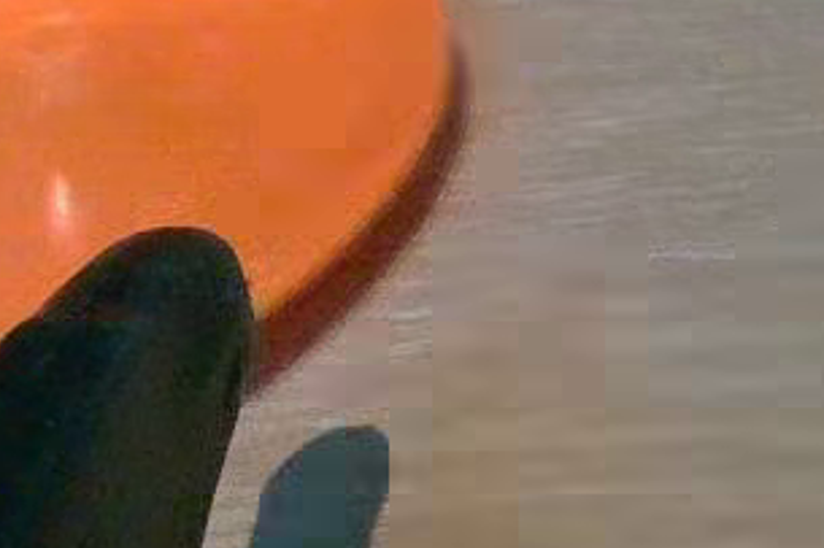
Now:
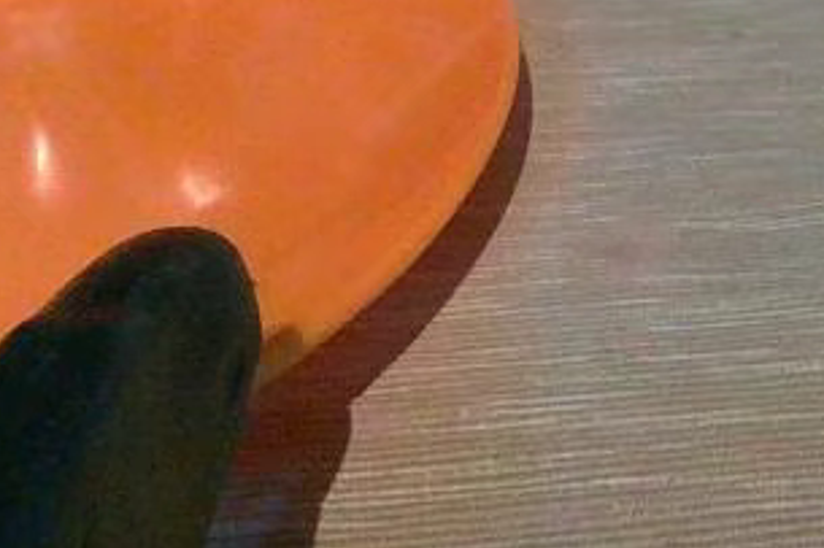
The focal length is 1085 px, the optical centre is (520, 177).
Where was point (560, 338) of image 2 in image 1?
[536, 364]
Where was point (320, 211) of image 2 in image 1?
[316, 255]
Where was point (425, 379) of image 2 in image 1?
[413, 405]
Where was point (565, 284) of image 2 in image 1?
[541, 314]
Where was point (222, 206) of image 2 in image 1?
hidden
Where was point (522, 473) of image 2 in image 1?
[500, 487]
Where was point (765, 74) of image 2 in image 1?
[731, 109]
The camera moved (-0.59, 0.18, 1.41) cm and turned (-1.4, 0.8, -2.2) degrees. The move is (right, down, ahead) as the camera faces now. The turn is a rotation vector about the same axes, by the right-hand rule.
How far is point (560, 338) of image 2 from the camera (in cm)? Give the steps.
Same point in image 1: (536, 364)
Lens distortion: small
With the camera's turn undone = (536, 364) rotated by (1.4, -0.8, 2.2) degrees = (514, 337)
Disparity in x = 514 - 560 = -46 px
Pixels from centre = 514 - 520 = -6 px
Depth = (focal length * move right - pixels from centre * move ahead) / disparity = (1085 * (-0.59) - (-6) * 1.41) / (-46) = (-640.15 - (-8.46)) / (-46) = -631.69 / (-46) = 13.7 cm
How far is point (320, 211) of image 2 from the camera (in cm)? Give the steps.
Same point in image 1: (316, 255)
Lens distortion: small
With the camera's turn undone = (316, 255) rotated by (1.4, -0.8, 2.2) degrees = (298, 220)
Disparity in x = 298 - 320 = -22 px
Pixels from centre = 298 - 520 = -222 px
Depth = (focal length * move right - pixels from centre * move ahead) / disparity = (1085 * (-0.59) - (-222) * 1.41) / (-22) = (-640.15 - (-313.02)) / (-22) = -327.13 / (-22) = 14.9 cm
